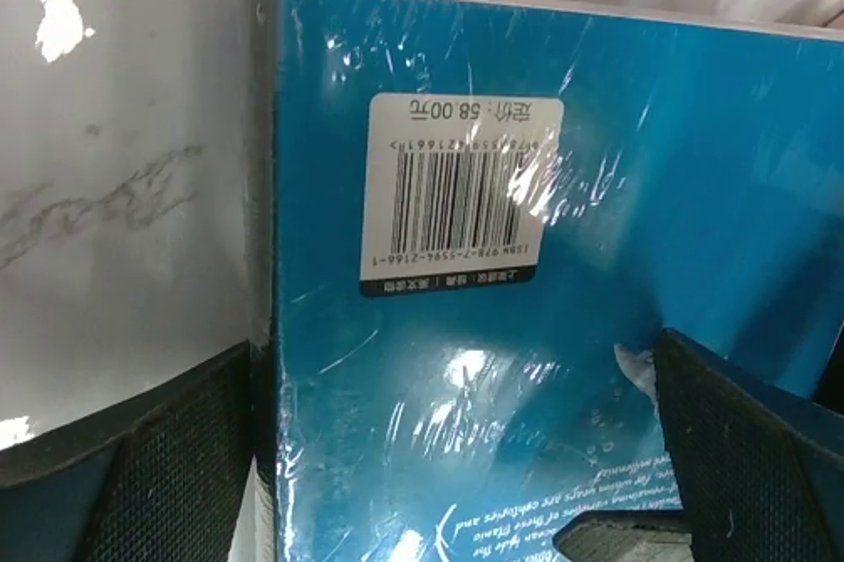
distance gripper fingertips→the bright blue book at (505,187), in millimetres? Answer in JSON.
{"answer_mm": 49}
